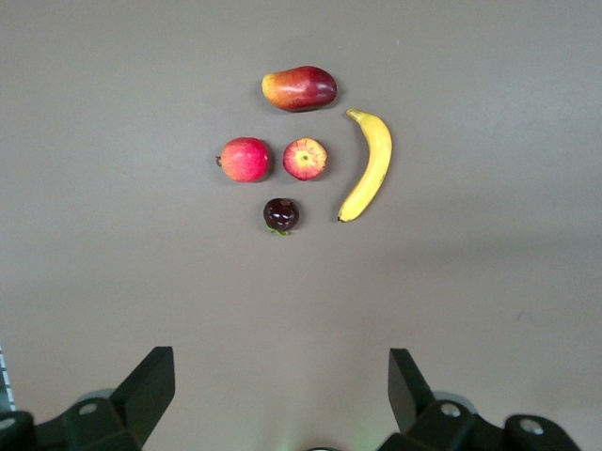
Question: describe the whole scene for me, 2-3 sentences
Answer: Five fruit-like items sit grouped on a plain grey surface: a red and yellow mango, a pomegranate, a red and yellow apple, a banana and a dark purple round item with a green cap. Two black gripper fingers reach in from the bottom corners. Nothing is being held, and the rest of the surface is mostly bare.

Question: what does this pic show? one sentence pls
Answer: A view past two black gripper fingers of a small group of colourful fruit-like items on a plain grey surface.

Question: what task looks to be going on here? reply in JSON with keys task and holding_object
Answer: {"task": "probably picking up or sorting fruit from a grey surface", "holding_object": false}

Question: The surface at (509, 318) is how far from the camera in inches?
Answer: 26.0 inches.

